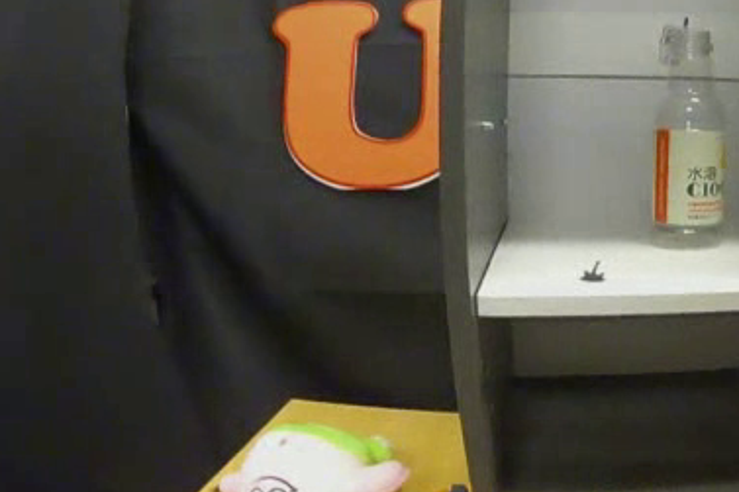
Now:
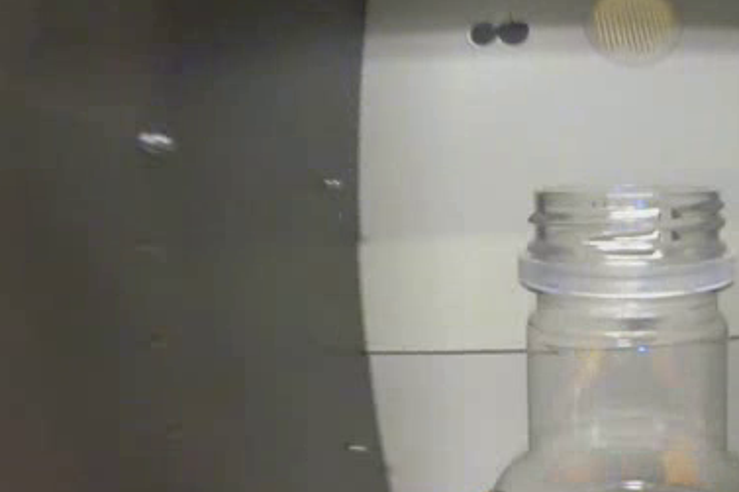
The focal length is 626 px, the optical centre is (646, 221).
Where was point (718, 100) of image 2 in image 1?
out of view
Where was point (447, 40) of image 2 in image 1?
out of view
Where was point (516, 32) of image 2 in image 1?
out of view
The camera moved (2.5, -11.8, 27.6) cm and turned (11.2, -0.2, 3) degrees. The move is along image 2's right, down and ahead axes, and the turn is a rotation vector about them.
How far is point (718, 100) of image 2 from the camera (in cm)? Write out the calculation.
In image 1: out of view, so can't triangulate
Estimated depth ≈ 38.0 cm
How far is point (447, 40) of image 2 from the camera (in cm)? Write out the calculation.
In image 1: out of view, so can't triangulate
Estimated depth ≈ 35.8 cm
